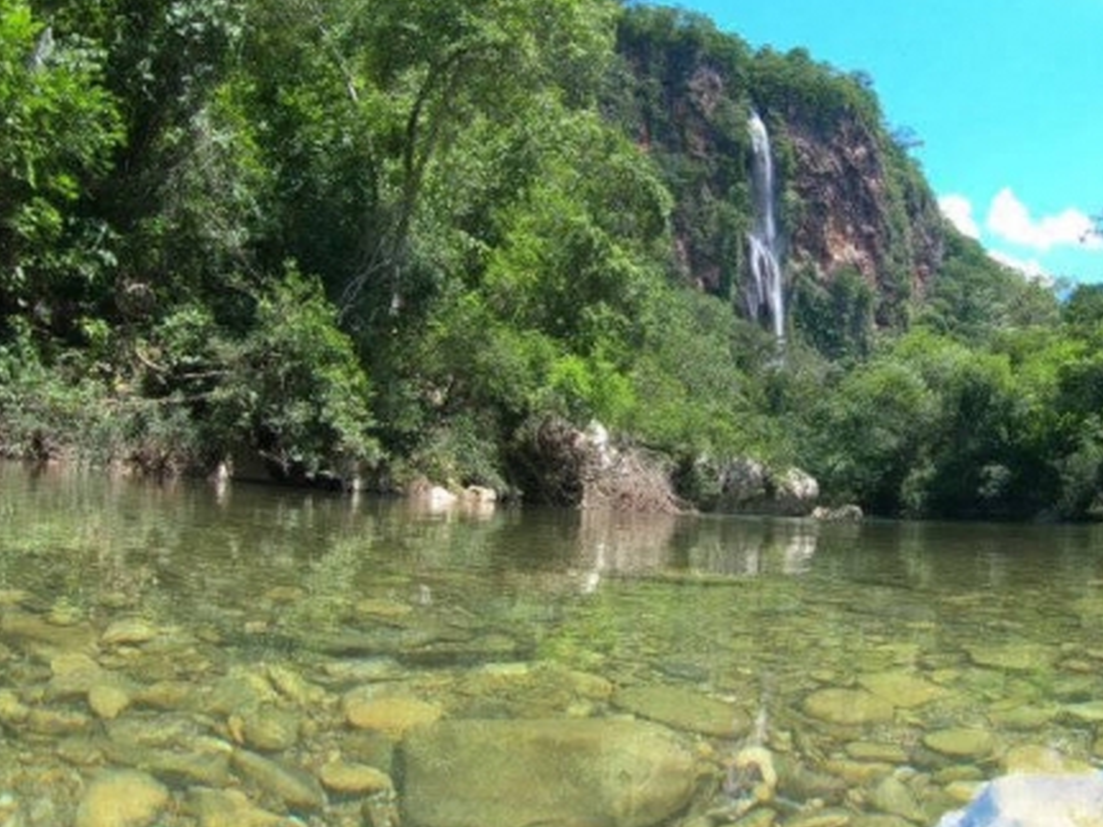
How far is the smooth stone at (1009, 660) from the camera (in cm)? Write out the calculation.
Edges: (967, 656), (1053, 659)
Real span ≈ 32.4 cm
Span in pixels = sqrt((1053 - 967)^2 + (659 - 656)^2) = 86 px
Focal length ≈ 1080 px
Depth = focal length * real span / span in pixels = 1080 * 32.4 / 86 = 406.9 cm
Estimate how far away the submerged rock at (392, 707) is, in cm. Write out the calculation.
Edges: (340, 707), (442, 714)
Real span ≈ 27.8 cm
Span in pixels = sqrt((442 - 340)^2 + (714 - 707)^2) = 102 px
Depth = focal length * real span / span in pixels = 1080 * 27.8 / 102 = 294.4 cm
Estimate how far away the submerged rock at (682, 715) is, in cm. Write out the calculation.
Edges: (615, 691), (750, 725)
Real span ≈ 40.1 cm
Span in pixels = sqrt((750 - 615)^2 + (725 - 691)^2) = 139 px
Depth = focal length * real span / span in pixels = 1080 * 40.1 / 139 = 311.6 cm
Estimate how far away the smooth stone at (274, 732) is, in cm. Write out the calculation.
Edges: (241, 729), (300, 729)
Real span ≈ 14.8 cm
Span in pixels = 300 - 241 = 59 px
Depth = focal length * real span / span in pixels = 1080 * 14.8 / 59 = 270.9 cm
